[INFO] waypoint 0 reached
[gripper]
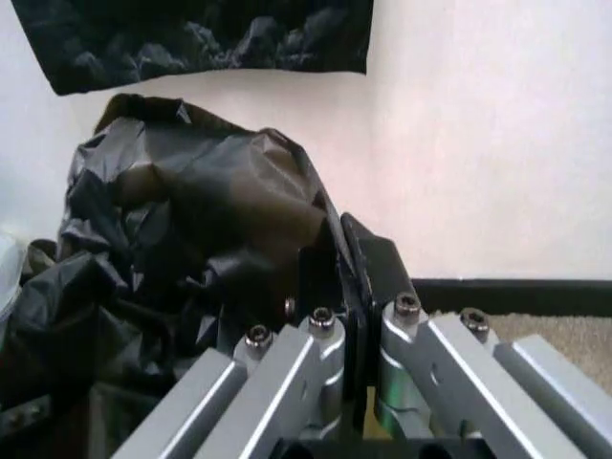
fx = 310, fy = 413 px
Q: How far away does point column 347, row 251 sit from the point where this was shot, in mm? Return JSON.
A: {"result_mm": 122}
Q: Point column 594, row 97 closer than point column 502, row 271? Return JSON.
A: {"result": true}
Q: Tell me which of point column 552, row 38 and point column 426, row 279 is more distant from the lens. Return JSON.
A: {"result": "point column 426, row 279"}
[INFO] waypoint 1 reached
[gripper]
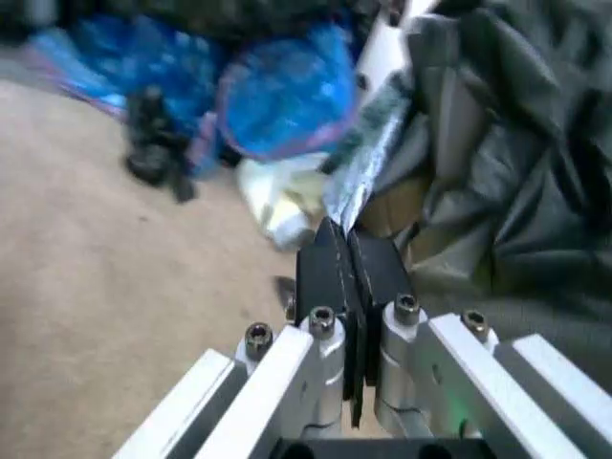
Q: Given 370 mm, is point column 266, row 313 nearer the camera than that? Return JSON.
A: {"result": false}
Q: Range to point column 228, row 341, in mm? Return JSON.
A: {"result_mm": 421}
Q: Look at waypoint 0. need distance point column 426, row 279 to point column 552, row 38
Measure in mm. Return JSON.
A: {"result_mm": 250}
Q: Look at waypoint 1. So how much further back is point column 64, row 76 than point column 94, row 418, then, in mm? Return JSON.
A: {"result_mm": 252}
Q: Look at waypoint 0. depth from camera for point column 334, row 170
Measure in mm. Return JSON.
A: {"result_mm": 384}
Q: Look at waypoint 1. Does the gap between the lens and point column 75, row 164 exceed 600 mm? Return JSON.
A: {"result": false}
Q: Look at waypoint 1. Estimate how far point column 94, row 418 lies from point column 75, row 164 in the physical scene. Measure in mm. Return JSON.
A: {"result_mm": 305}
